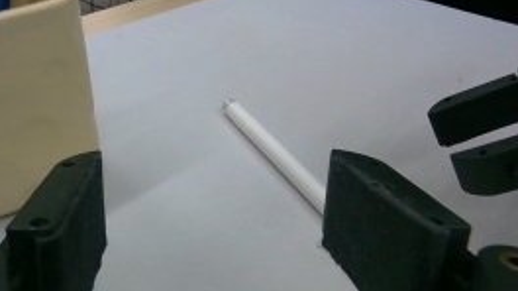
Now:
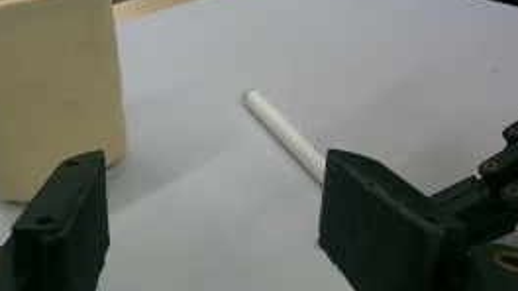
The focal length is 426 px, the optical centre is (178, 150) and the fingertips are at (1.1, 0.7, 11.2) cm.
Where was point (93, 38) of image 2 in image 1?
[62, 56]
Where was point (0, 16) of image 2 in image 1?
out of view
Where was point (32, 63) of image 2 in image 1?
[0, 82]
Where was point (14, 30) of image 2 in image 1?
out of view
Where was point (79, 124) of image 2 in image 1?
[49, 139]
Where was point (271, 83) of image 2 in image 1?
[250, 94]
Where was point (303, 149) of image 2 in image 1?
[284, 161]
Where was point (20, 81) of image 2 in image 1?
out of view
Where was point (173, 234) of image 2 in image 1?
[152, 243]
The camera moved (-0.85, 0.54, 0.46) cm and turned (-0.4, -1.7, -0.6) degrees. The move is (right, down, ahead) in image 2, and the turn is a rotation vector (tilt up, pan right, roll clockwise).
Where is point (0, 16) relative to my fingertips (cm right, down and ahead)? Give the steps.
In image 1: out of view, so can't triangulate
Depth by eye ≈ 16.6 cm
Right of the camera = (x - centre x) · depth / focal length = (0 - 178) · 16.6 / 426 = -6.9 cm
Down from the camera = (y - centre y) · depth / focal length = (16 - 150) · 16.6 / 426 = -5.2 cm
From the fingertips = (right, down, depth) - fingertips = (-6.9, -5.2, 16.6) - (1.1, 0.7, 11.2) = (-8.0, -5.9, 5.4) cm
Between the fingers? no
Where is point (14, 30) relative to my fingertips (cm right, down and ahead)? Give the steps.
In image 1: out of view, so can't triangulate
Depth by eye ≈ 17.1 cm
Right of the camera = (x - centre x) · depth / focal length = (14 - 178) · 17.1 / 426 = -6.6 cm
Down from the camera = (y - centre y) · depth / focal length = (30 - 150) · 17.1 / 426 = -4.8 cm
From the fingertips = (right, down, depth) - fingertips = (-6.6, -4.8, 17.1) - (1.1, 0.7, 11.2) = (-7.7, -5.5, 5.9) cm
Between the fingers? no
